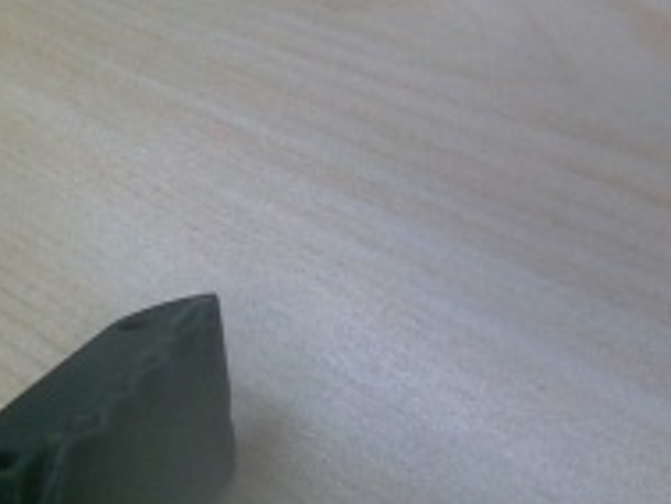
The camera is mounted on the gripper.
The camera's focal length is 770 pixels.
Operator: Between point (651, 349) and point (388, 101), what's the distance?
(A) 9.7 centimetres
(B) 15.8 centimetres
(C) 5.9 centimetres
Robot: C
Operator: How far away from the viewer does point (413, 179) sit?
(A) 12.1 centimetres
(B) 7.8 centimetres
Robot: A
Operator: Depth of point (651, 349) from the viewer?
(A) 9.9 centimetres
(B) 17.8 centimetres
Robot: A
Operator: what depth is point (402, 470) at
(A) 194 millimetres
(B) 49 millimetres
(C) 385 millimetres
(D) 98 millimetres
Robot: D
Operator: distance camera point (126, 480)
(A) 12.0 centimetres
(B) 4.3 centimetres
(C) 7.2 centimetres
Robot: C
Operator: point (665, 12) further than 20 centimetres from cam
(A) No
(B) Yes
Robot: A
